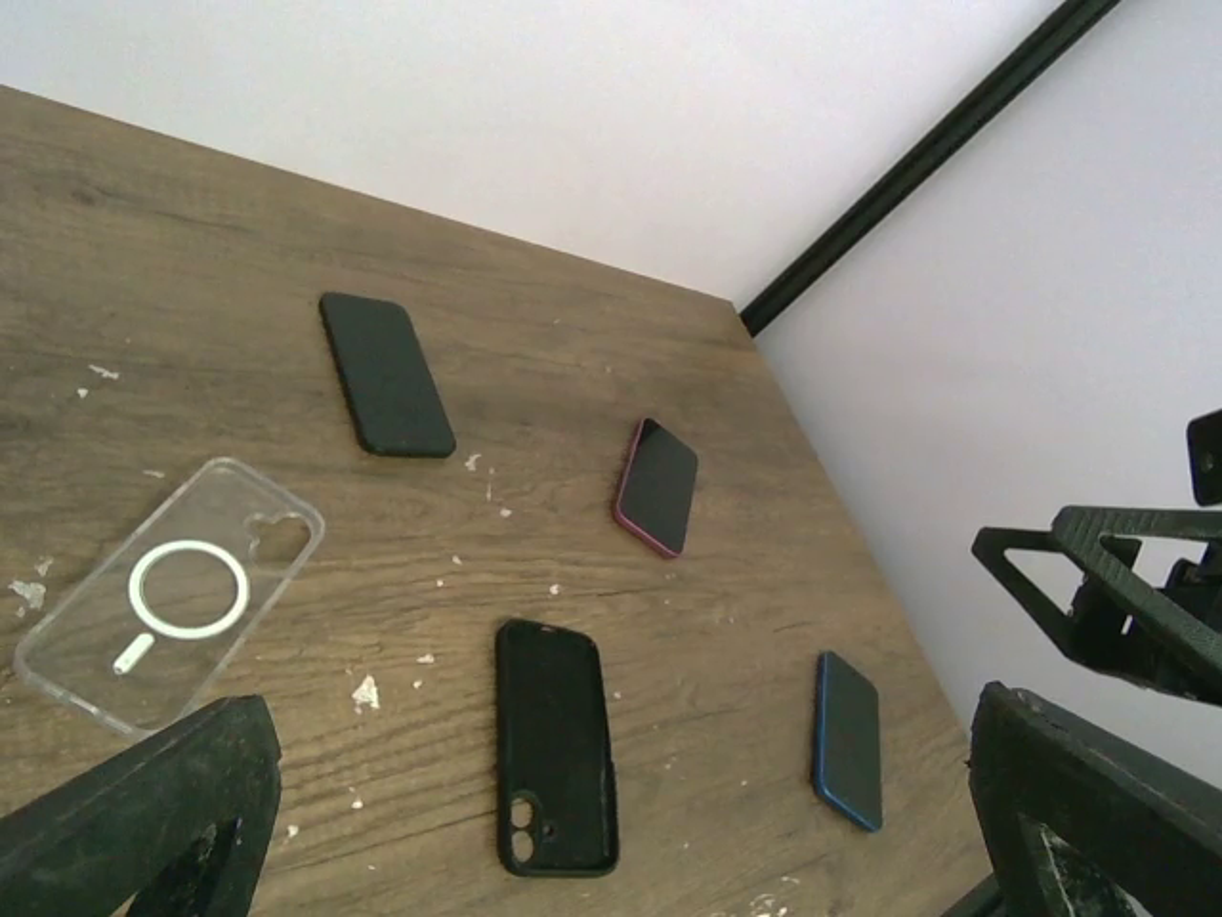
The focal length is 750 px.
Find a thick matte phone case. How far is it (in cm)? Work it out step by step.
Pixel: (554, 736)
Edges: (555, 628), (558, 875)
Apparent span = sqrt((558 - 555)^2 + (875 - 628)^2) = 247 px
Actual span ≈ 14.9 cm
Distance from the camera = focal length * actual span / apparent span = 750 * 14.9 / 247 = 45.2 cm
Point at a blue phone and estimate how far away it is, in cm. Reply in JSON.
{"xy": [846, 778], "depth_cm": 59.8}
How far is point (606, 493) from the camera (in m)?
0.631
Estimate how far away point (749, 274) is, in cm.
98.0
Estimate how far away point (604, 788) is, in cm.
46.1
